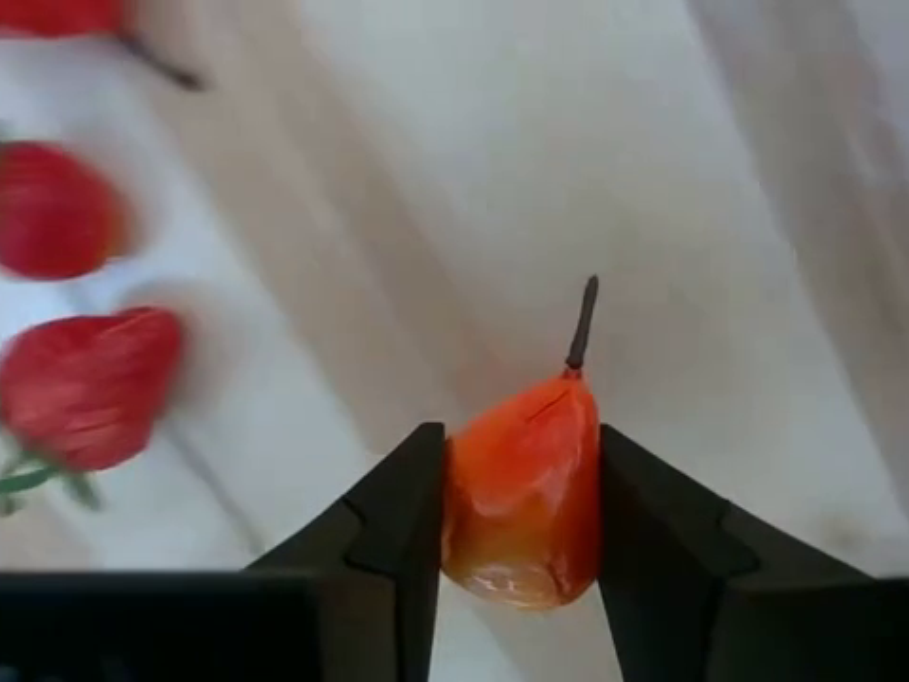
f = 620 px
Q1. Estimate how far from the lens the small orange-red stemmed toy fruit is. Round it.
A1. 4 inches

